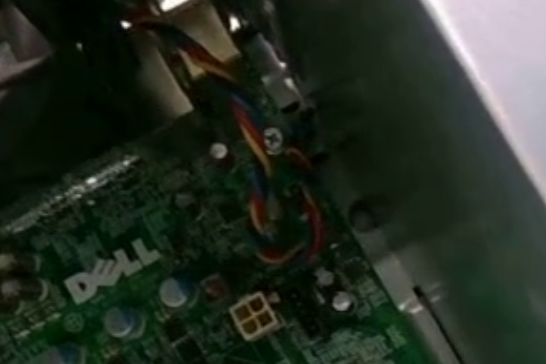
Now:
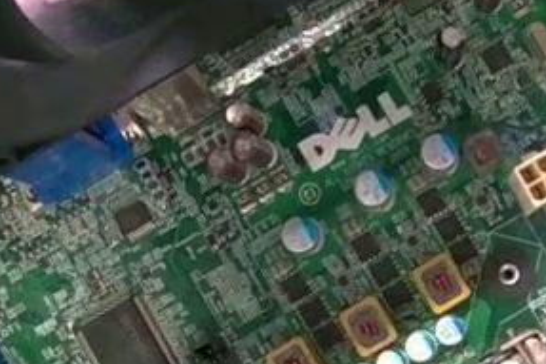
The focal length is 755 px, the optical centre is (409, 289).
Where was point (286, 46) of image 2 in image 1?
[57, 199]
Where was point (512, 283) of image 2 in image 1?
out of view
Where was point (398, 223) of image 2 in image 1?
[147, 347]
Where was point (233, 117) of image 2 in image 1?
[0, 264]
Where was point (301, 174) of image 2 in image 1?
[67, 306]
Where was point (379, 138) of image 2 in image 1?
[133, 276]
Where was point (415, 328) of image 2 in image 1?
out of view
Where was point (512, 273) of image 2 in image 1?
out of view
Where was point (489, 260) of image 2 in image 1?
out of view
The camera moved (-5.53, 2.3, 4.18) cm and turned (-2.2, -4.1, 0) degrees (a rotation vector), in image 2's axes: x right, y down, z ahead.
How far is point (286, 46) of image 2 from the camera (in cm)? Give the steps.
In image 1: (57, 199)
Lens distortion: small
Without the rotation = (57, 199) rotated by (2.2, 4.1, 0) degrees = (119, 173)
Parallax in x = 119 - 286 = -167 px
Pixels from centre = 119 - 409 = -290 px
Depth = (focal length * move right - pixels from centre * move ahead) / parallax = (755 * (-5.53) - (-290) * 4.18) / (-167) = (-4175.15 - (-1212.2)) / (-167) = -2962.95 / (-167) = 17.7 cm
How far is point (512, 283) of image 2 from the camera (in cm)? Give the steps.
In image 1: out of view, so can't triangulate
Estimated depth ~ 17.1 cm
